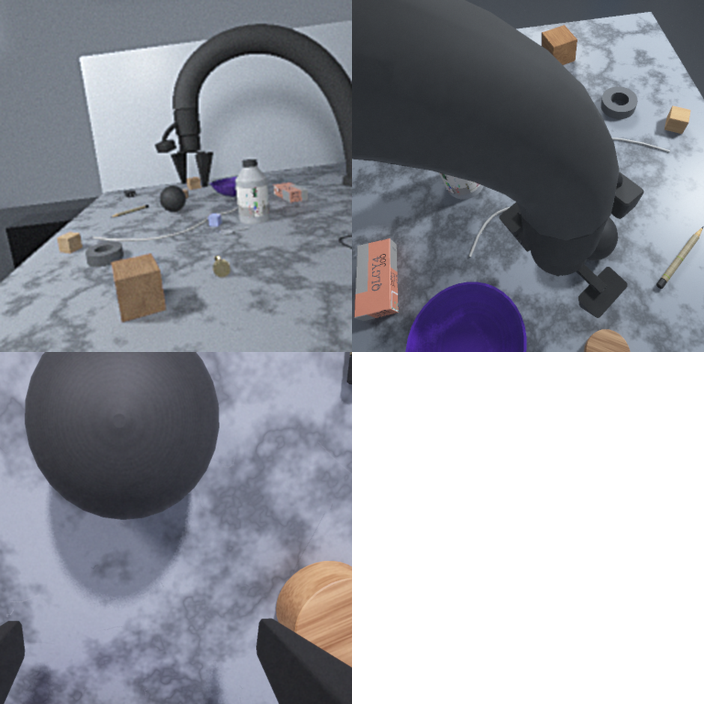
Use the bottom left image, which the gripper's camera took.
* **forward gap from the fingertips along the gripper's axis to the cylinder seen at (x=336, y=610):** 3.0 centimeters
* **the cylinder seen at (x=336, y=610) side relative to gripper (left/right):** right
